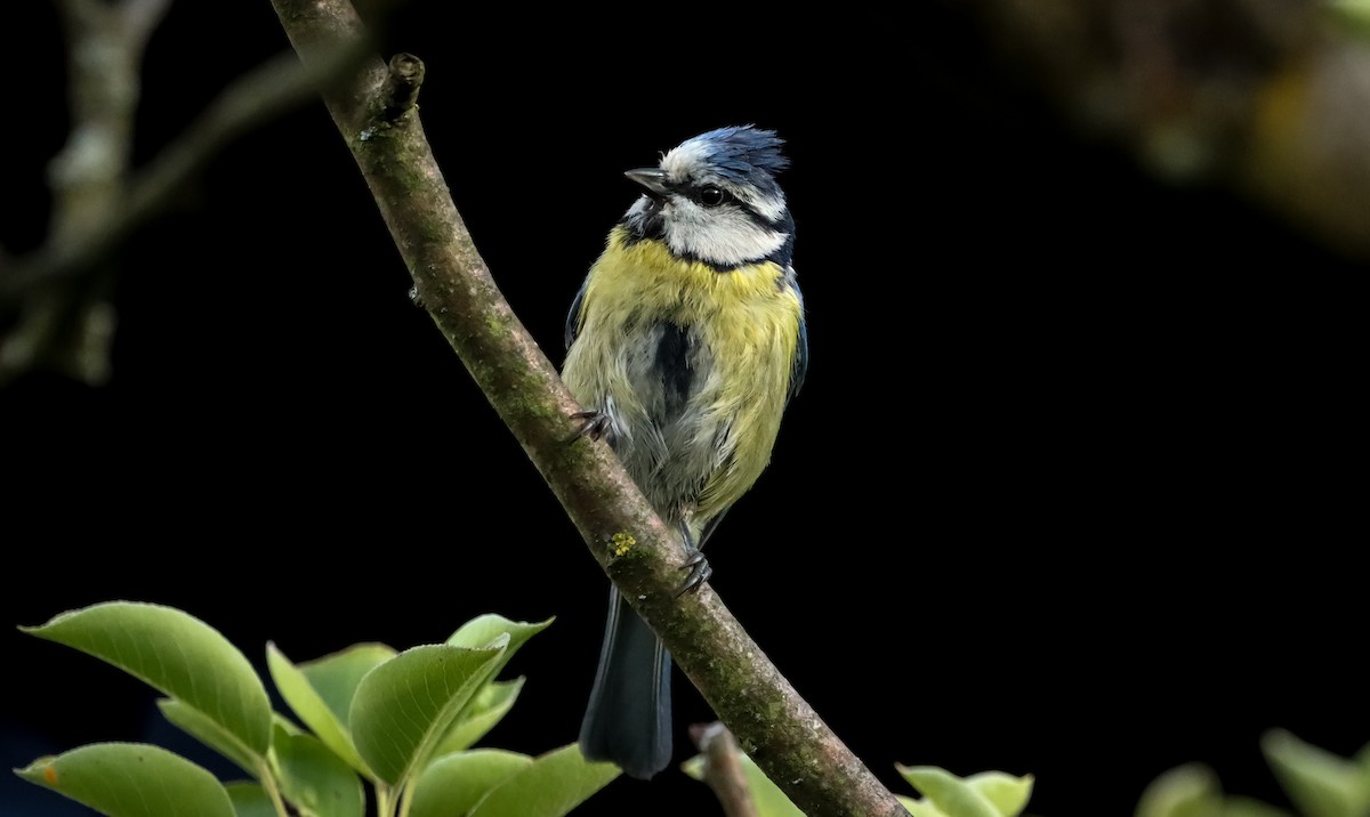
Prompt: which one closer to camera, the small bird at [683, 382] or the surface at [22, 285]?
Options: the surface at [22, 285] | the small bird at [683, 382]
Response: the surface at [22, 285]

Prompt: what is distance between the small bird at [683, 382] and the surface at [22, 285]
Options: 35 centimetres | 22 centimetres | 14 centimetres
Response: 22 centimetres

Prompt: From the camera, how far is the surface at [972, 31]?
Options: 61 centimetres | 29 centimetres | 14 centimetres
Response: 61 centimetres

Prompt: Checking: how far is the surface at [1129, 41] from my camera right now?
Options: 60 centimetres | 40 centimetres | 27 centimetres
Response: 60 centimetres

Prompt: Say the depth of the surface at [1046, 27].
Options: 60 centimetres | 28 centimetres
Response: 60 centimetres

